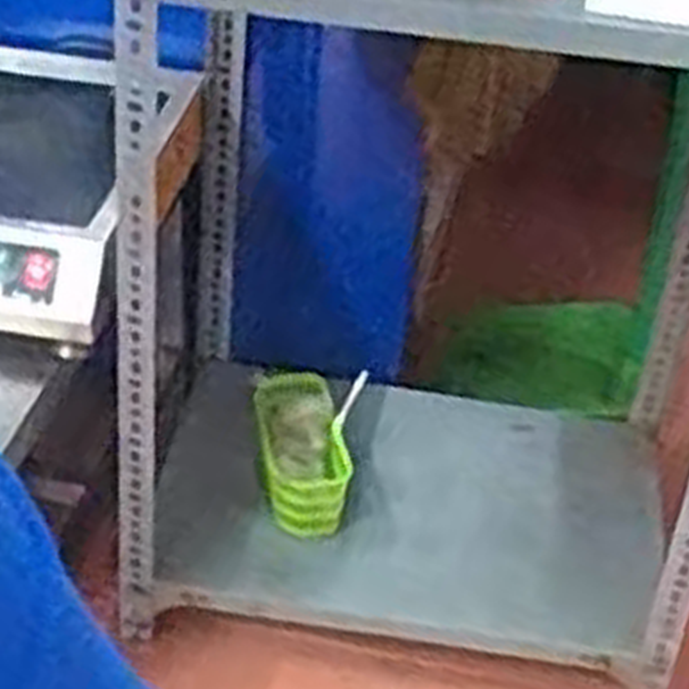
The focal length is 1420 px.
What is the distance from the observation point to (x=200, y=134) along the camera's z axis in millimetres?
1643

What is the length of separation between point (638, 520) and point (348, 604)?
0.41 metres

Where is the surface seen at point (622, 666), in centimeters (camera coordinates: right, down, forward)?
(29.0, 33.6, 151.5)

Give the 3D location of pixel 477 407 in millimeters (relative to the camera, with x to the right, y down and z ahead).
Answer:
(168, 80, 1809)

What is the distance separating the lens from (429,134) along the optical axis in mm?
1731

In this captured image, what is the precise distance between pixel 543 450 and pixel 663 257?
0.40 m

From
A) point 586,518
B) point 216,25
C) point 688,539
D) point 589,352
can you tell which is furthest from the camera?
point 589,352

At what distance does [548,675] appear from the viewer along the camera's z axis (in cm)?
161.4

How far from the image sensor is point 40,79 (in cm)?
164.2

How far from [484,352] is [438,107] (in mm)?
615

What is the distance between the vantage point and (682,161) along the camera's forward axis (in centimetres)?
191.6

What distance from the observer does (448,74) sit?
160.5 centimetres

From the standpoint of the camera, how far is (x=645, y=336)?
6.782 feet

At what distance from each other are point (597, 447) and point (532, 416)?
0.09 meters

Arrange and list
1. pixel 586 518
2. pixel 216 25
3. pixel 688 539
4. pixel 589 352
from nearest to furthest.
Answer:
pixel 688 539 < pixel 216 25 < pixel 586 518 < pixel 589 352

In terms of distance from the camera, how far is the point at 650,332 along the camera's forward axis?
204.7 centimetres

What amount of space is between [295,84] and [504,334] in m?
0.56

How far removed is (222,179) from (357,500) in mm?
417

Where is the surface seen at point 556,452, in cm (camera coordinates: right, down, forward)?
(26.4, 13.4, 178.9)

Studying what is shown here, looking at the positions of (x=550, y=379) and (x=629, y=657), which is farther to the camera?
(x=550, y=379)

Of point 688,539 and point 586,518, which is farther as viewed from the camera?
point 586,518

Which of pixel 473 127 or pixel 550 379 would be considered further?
pixel 550 379

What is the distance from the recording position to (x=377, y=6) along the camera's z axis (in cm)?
113.4
